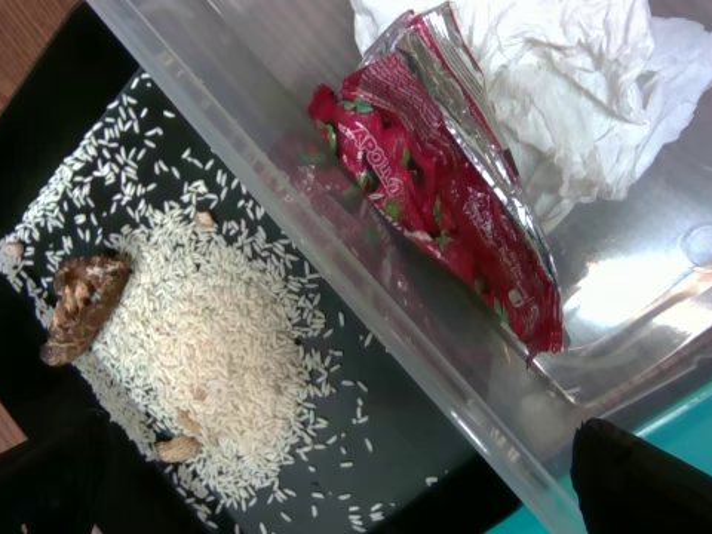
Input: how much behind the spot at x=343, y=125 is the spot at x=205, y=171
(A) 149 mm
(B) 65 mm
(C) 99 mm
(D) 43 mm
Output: (D) 43 mm
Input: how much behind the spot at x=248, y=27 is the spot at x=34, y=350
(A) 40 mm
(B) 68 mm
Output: (A) 40 mm
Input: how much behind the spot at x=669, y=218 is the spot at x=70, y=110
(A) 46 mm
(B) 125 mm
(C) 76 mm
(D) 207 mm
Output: (A) 46 mm
